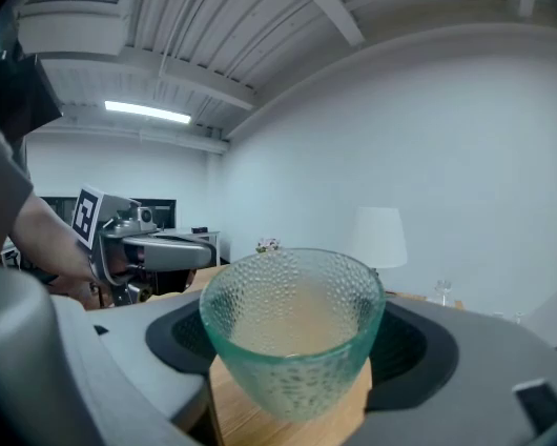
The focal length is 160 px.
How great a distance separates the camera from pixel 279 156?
1.515 meters

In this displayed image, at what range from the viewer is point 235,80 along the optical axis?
143.6 cm

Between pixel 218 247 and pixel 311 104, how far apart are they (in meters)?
2.192

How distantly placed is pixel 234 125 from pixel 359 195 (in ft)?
6.730

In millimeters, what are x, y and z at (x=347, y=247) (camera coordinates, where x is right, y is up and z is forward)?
(488, -182, 1067)

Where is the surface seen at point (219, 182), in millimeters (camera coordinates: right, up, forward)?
(-1049, 697, 2670)

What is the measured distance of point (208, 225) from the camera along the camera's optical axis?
115.89 inches

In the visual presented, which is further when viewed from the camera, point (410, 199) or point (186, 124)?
point (186, 124)

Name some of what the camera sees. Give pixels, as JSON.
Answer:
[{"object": "dimpled clear glass cup", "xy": [291, 331]}]

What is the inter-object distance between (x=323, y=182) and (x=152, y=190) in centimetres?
274.8

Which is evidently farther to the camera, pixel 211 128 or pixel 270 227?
pixel 211 128

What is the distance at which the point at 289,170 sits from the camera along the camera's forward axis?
1425 mm

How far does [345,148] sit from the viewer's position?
99.5cm

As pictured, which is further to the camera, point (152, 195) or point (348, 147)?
point (152, 195)

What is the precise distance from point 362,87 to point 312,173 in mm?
754

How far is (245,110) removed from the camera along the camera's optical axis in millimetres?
1811

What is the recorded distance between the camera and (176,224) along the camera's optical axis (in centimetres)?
263.7

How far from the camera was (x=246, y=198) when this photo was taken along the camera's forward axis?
79.84 inches
